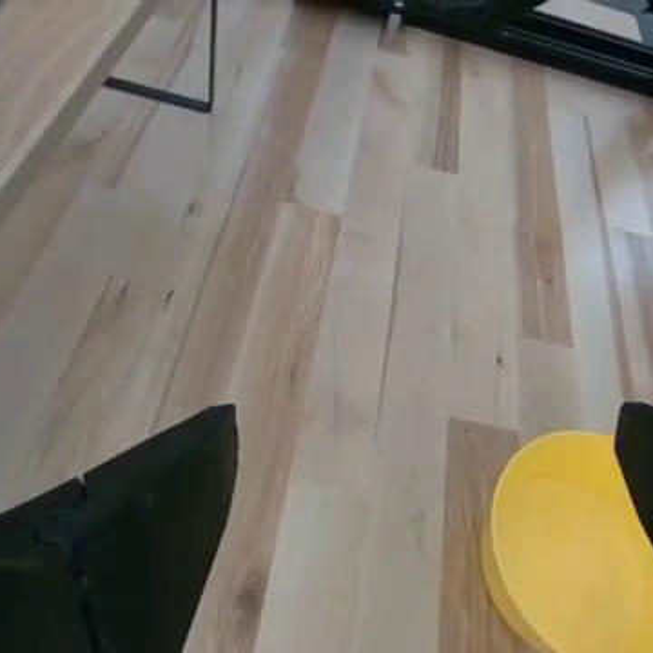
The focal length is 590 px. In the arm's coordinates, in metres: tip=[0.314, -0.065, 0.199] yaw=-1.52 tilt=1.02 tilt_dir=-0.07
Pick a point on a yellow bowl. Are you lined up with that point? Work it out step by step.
Yellow bowl: at (584, 597)
Where the gripper would land if it went straight down: (316, 647)
Gap right in the picture ~ 0.140 m
Gap up in the picture ~ 0.028 m
Picture right, in the arm's axes = (cos(yaw), sin(yaw)) = (cos(-1.52), sin(-1.52)) = (0.051, -0.999)
Picture up, in the arm's axes = (-sin(yaw), cos(yaw)) = (0.999, 0.051)
Move = gap right * picture right + gap up * picture up = 0.140 * (0.051, -0.999) + 0.028 * (0.999, 0.051) = (0.035, -0.138) m
New position = tip + move = (0.314, -0.065) + (0.035, -0.138) = (0.349, -0.203) m
Distance to move = sqrt(0.035**2 + (-0.138)**2) = 0.142 m
Lined up (within 0.02 m)? 0.142 >= 0.02, so no
